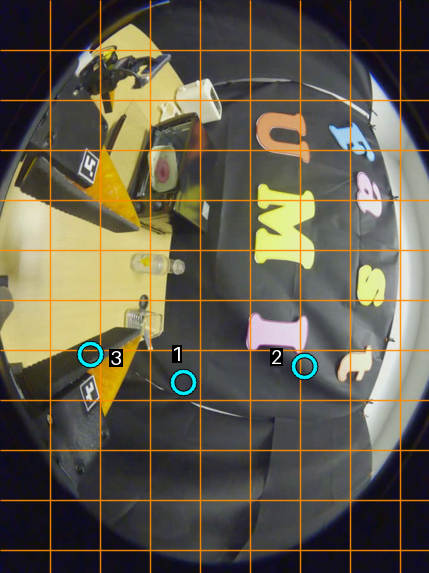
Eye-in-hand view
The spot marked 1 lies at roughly 86.9 cm from the camera.
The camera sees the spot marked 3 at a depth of 8.1 cm.
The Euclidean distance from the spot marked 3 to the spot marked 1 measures 91.1 cm.
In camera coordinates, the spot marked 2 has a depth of 71.8 cm.
